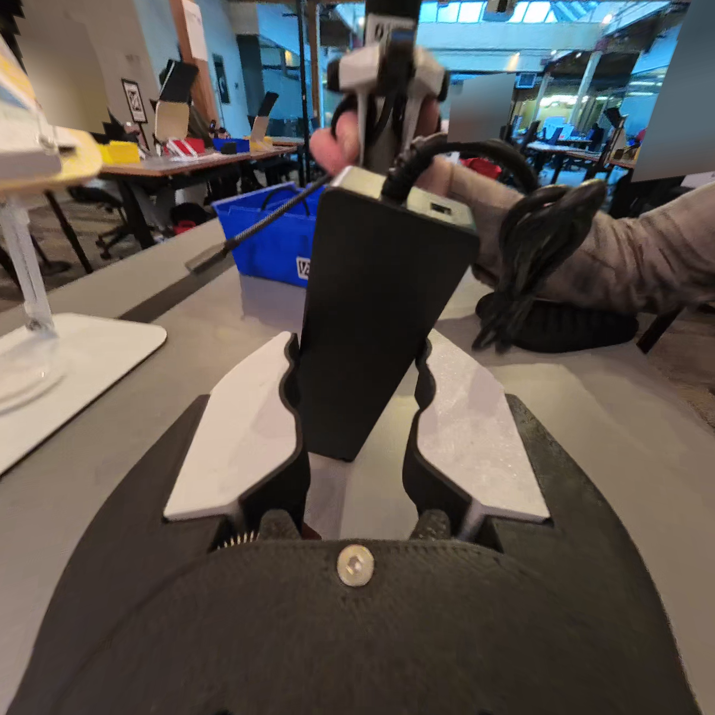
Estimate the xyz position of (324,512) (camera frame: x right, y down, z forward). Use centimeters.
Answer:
(-2.2, 10.0, 19.4)

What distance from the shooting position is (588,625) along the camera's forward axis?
0.141 ft

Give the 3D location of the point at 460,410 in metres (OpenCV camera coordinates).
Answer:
(0.029, 0.015, 0.084)

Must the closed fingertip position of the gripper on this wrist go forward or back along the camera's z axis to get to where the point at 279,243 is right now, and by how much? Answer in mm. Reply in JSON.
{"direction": "forward", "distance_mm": 266}

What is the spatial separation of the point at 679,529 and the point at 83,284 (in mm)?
683

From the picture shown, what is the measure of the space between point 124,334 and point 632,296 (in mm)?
567

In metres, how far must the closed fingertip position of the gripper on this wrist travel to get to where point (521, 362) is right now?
0.25

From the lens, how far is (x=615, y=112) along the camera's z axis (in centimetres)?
368.3

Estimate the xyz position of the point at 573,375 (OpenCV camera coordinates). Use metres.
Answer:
(0.224, 0.018, 0.311)

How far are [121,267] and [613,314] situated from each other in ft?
2.31

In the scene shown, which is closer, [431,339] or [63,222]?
[431,339]

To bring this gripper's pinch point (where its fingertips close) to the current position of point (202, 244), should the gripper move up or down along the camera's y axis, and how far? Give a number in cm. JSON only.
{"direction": "up", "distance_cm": 20.8}

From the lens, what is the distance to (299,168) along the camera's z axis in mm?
4459

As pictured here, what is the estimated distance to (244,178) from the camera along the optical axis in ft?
10.17

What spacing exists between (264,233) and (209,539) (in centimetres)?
41.6

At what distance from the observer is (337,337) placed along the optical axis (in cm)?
12.1

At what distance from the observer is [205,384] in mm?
281

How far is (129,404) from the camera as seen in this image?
25.9cm

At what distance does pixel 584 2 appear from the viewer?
4821mm

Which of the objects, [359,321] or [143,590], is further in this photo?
[359,321]

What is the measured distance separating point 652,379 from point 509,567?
381 millimetres

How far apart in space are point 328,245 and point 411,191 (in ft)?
0.11

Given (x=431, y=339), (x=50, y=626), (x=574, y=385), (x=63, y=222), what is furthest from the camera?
(x=63, y=222)

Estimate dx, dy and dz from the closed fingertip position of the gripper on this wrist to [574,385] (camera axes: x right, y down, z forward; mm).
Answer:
(216, 38, 156)

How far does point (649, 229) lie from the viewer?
32.2cm

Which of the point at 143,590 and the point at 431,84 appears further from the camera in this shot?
the point at 431,84

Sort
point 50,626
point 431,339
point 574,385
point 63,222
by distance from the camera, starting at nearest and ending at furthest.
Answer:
point 50,626, point 431,339, point 574,385, point 63,222
